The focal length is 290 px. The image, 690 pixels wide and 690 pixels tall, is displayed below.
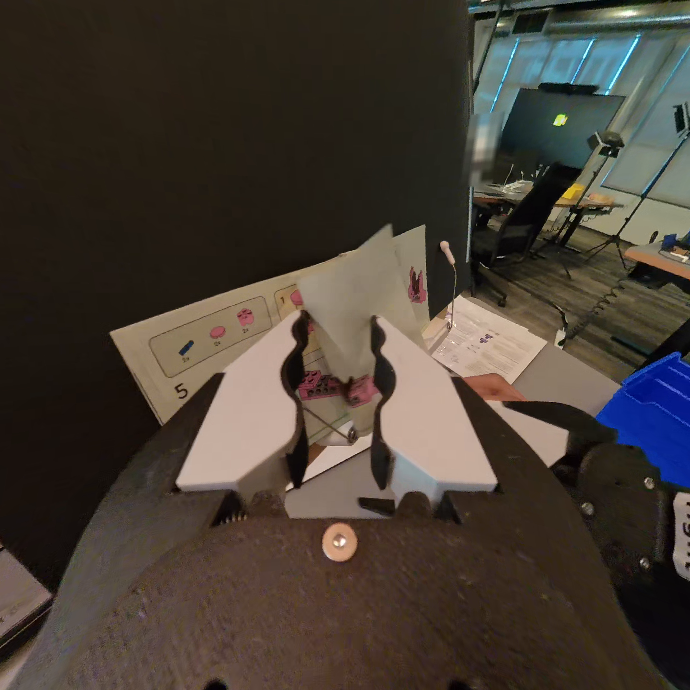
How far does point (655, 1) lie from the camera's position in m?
3.947

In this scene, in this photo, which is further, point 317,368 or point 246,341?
point 317,368

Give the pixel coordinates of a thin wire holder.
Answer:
[325, 422]

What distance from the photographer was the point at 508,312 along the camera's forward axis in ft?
7.652

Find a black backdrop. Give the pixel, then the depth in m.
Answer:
(224, 149), 0.116 m

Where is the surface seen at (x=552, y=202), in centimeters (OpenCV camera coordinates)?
(140.8, -96.4, 196.4)

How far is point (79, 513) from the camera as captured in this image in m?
0.097

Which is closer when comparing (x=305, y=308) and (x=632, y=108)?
(x=305, y=308)

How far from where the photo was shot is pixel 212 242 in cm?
11.9

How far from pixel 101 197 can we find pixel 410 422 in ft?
0.379

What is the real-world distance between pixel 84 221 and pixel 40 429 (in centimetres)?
6.4

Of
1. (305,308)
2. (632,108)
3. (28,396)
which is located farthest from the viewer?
(632,108)

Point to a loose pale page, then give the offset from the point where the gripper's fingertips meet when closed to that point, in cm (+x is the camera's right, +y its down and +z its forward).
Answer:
[351,298], offset (0.3, -0.9, -0.4)

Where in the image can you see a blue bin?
(653,403)

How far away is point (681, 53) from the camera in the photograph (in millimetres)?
4361

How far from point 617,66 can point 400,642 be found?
7925 millimetres

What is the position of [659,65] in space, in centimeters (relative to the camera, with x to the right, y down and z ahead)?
(487.4, -433.3, 448.9)

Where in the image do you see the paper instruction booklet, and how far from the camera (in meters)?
(209, 351), 0.125 meters

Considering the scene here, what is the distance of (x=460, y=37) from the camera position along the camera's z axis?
10.57 inches

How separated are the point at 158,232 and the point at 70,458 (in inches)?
3.18

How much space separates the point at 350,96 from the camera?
0.166m

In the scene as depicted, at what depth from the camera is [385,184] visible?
20.9 centimetres
